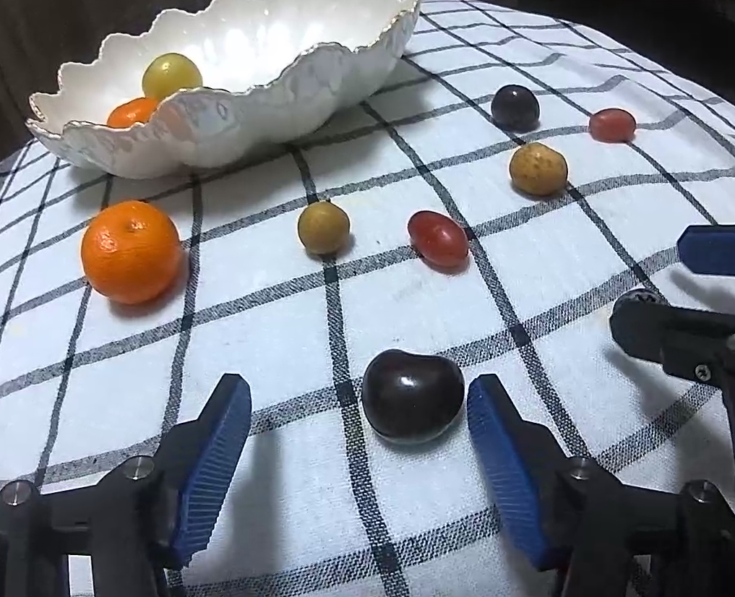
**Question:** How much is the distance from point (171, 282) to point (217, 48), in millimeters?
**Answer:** 285 mm

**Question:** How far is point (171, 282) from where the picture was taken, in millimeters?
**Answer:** 179 mm

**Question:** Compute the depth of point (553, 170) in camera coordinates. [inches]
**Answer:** 7.1 in

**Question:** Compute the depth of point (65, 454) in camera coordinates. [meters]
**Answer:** 0.133 m

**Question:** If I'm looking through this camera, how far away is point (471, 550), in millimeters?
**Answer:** 104 mm

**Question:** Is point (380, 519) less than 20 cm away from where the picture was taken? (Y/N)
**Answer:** Y

